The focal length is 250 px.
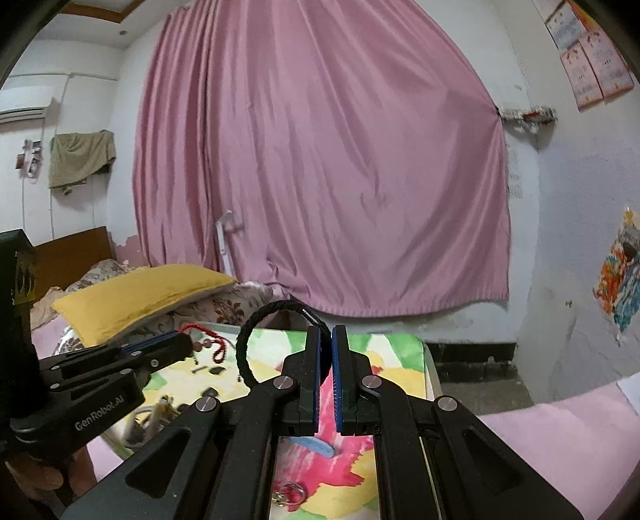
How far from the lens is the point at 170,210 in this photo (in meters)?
1.499

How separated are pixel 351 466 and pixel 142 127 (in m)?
2.158

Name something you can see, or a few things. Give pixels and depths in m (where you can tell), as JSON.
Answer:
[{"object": "yellow pillow", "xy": [137, 296], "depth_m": 0.541}, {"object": "red braided cord bracelet", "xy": [217, 348]}, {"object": "board", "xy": [393, 353], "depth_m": 0.278}, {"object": "black braided bracelet", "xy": [243, 353]}, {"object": "pink curtain", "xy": [319, 160], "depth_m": 1.189}]

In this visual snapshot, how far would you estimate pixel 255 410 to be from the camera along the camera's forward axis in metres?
0.062

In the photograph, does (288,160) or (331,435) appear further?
(288,160)

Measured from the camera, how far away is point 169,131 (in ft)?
4.295

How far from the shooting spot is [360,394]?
2.92 inches

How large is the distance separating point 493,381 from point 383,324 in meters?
0.776

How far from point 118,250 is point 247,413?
2730 mm

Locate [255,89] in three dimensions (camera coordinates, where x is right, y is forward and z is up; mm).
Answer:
(-368, 1144, 985)

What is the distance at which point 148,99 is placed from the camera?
126.0cm

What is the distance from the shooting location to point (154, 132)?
4.367 feet

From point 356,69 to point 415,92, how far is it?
0.328 meters

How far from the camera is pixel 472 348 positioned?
117.5 centimetres

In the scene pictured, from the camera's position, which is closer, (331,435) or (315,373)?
(315,373)

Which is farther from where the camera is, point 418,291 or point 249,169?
point 249,169

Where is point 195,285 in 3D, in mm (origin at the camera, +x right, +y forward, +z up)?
(-409, 737, -79)

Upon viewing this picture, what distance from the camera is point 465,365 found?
1.213 metres
